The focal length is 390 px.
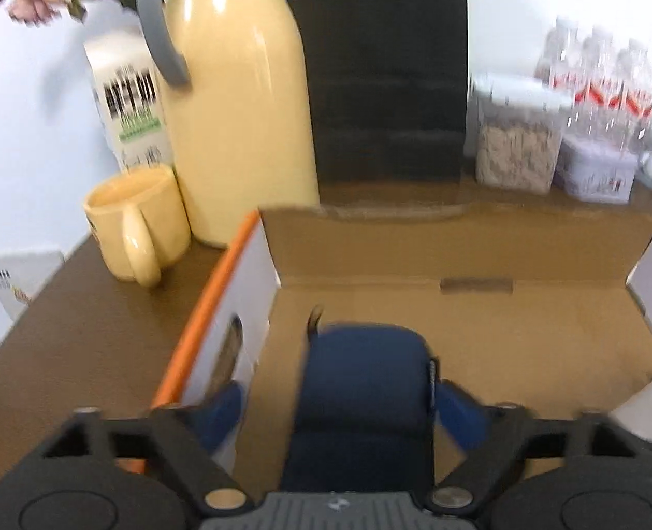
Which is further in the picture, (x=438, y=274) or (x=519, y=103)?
(x=519, y=103)

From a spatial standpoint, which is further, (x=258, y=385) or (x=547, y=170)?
(x=547, y=170)

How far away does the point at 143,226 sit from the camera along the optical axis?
288 mm

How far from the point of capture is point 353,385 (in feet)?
0.618

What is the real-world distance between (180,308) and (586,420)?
288 mm

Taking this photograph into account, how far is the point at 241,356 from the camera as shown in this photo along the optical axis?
220mm

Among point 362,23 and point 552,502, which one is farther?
point 362,23

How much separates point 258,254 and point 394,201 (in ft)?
0.686

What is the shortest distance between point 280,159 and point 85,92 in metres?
0.474

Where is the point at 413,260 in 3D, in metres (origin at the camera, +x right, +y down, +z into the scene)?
(0.064, -0.003, 0.280)

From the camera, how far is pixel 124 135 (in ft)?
1.269

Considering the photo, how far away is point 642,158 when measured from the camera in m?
0.451

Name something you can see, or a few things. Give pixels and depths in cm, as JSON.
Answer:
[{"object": "cardboard box", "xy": [457, 235], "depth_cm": 26.2}, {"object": "navy pouch", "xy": [363, 401], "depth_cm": 17.9}]

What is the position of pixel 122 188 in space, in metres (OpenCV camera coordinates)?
(-0.207, -0.080, 0.353)

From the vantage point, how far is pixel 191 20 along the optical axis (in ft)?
0.824

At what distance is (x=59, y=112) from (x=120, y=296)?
0.498m

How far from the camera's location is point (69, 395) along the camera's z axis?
0.751 ft

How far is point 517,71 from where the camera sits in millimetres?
453
